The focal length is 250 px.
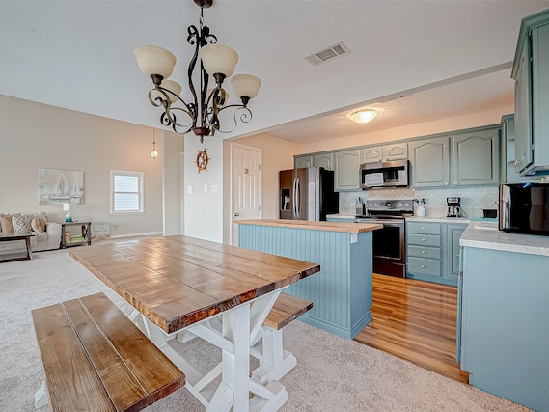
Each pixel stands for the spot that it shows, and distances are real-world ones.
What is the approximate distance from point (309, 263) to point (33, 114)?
7.74 metres

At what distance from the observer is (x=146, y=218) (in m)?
7.70

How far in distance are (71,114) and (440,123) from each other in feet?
27.0

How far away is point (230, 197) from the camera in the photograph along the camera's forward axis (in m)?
3.99

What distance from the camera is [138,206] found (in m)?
7.56

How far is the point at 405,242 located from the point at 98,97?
458cm

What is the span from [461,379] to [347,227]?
47.1 inches

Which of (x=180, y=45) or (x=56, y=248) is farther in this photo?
(x=56, y=248)

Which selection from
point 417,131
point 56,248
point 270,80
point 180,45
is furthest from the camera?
point 56,248

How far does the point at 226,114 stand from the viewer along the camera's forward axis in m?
3.90

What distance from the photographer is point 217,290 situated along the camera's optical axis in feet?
3.31

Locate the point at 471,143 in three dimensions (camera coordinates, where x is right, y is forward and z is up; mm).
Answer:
(2741, 3504, 873)

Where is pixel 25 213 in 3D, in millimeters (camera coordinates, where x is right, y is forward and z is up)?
(-5851, 5699, -185)

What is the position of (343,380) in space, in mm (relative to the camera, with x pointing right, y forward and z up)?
(428, 1562, -1098)

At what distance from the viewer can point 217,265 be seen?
4.57 ft

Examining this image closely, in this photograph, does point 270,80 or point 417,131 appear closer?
point 270,80

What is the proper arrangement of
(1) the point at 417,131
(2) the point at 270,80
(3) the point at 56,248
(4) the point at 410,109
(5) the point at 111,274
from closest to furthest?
1. (5) the point at 111,274
2. (2) the point at 270,80
3. (4) the point at 410,109
4. (1) the point at 417,131
5. (3) the point at 56,248

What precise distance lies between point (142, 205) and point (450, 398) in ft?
26.6

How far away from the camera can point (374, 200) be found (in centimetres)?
452

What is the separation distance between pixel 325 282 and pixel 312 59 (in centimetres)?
205

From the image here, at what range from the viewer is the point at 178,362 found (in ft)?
4.82

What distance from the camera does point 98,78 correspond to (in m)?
2.63
